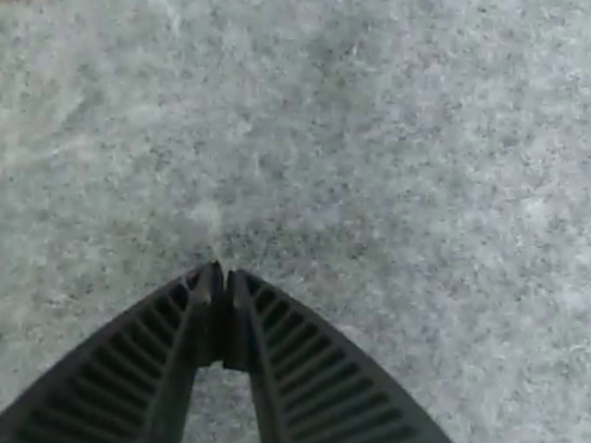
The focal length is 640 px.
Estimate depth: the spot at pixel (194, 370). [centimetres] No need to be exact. Approximately 12 centimetres.
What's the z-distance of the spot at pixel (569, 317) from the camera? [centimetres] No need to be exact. 17 centimetres from the camera.
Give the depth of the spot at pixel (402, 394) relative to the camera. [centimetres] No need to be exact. Looks like 9 centimetres.
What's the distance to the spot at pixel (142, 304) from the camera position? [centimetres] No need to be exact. It's roughly 11 centimetres from the lens.
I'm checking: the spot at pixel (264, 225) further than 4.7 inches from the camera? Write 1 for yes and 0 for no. 1
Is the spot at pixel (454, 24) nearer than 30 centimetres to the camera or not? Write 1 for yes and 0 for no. 1
